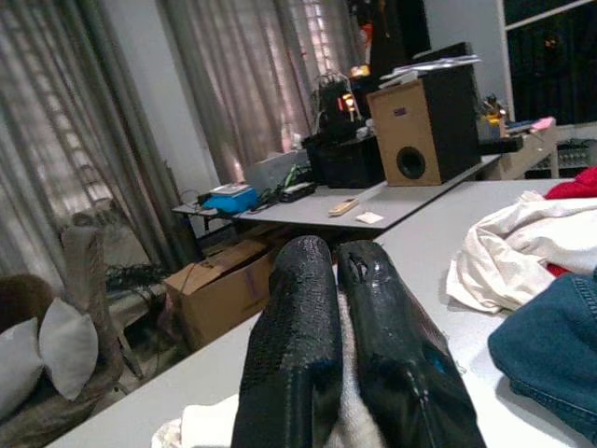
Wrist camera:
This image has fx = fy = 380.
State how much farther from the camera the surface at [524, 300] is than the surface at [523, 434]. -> about 0.150 meters
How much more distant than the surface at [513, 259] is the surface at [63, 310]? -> about 0.715 meters
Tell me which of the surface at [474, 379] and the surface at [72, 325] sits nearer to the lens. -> the surface at [474, 379]
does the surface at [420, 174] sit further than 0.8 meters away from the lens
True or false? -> true
